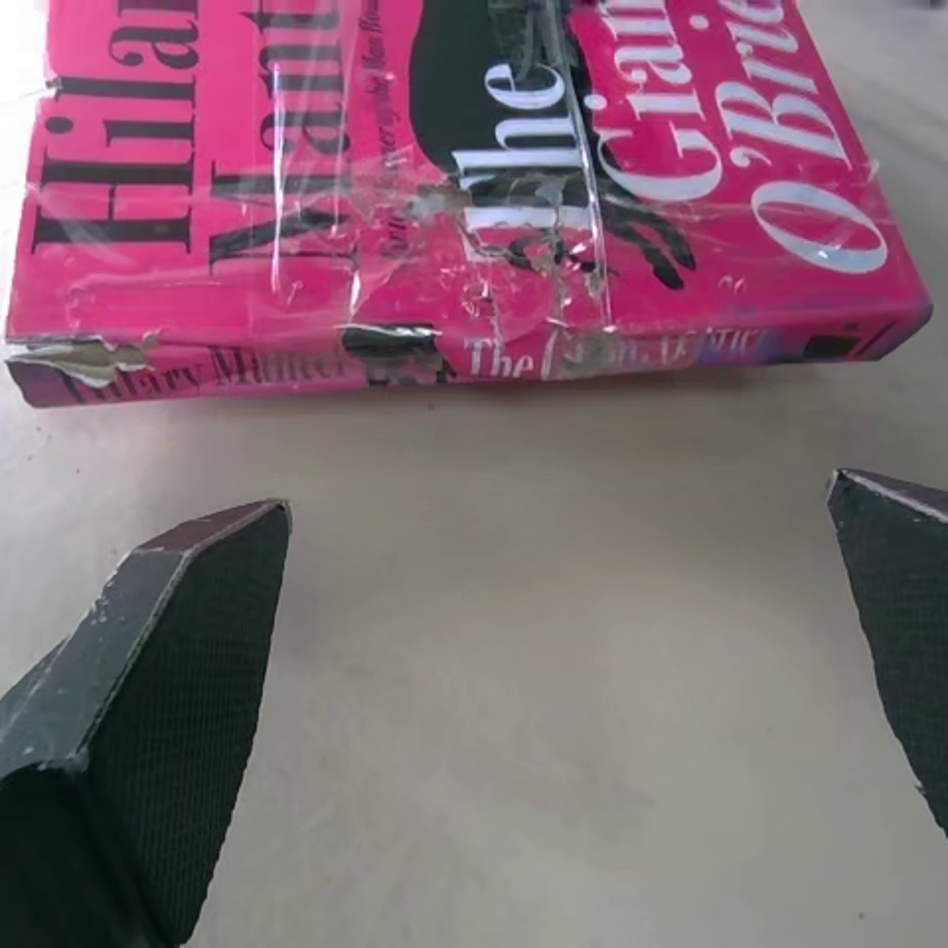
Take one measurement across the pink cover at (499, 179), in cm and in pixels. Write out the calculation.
Real span ≈ 18.6 cm
Edges: (23, 204), (868, 161)
Apparent span = sqrt((868 - 23)^2 + (204 - 161)^2) = 846 px
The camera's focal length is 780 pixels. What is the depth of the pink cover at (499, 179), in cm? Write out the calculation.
Depth = focal length * real span / apparent span = 780 * 18.6 / 846 = 17.1 cm
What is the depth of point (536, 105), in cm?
17.6
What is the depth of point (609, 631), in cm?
16.9
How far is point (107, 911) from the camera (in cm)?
6.1
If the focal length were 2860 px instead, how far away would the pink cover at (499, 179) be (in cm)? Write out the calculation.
Depth = focal length * real span / apparent span = 2860 * 18.6 / 846 = 62.9 cm
